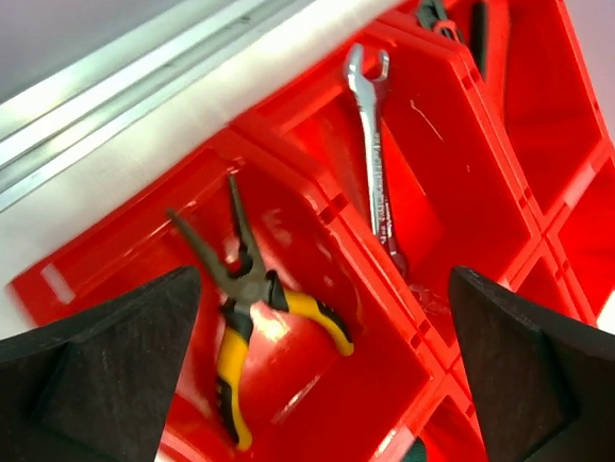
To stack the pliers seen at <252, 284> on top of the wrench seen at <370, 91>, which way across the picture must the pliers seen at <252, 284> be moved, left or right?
right

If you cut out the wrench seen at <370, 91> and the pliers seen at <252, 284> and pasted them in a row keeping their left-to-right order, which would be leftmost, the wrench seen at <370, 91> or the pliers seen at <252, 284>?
the pliers

